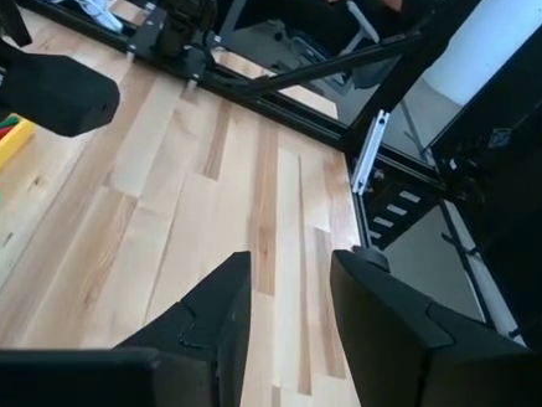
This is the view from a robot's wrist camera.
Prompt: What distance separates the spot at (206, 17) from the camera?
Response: about 59.4 centimeters

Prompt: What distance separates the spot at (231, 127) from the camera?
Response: about 64.8 centimeters

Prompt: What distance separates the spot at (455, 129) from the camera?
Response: about 308.8 centimeters

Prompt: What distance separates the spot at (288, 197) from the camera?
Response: about 59.4 centimeters

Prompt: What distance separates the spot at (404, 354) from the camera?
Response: about 6.7 centimeters

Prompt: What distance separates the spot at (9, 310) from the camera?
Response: about 31.7 centimeters

